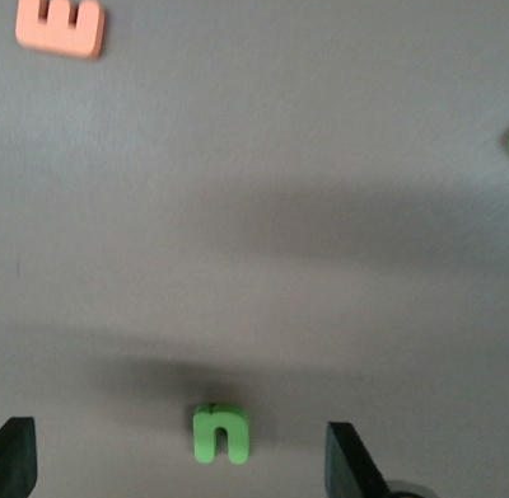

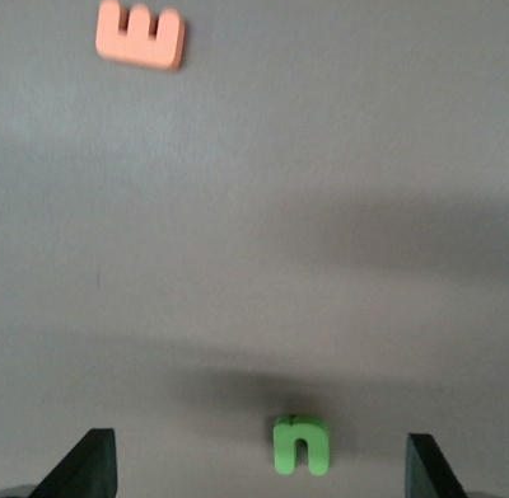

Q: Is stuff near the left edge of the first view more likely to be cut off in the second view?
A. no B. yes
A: A. no
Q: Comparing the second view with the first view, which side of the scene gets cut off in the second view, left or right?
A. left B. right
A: B. right
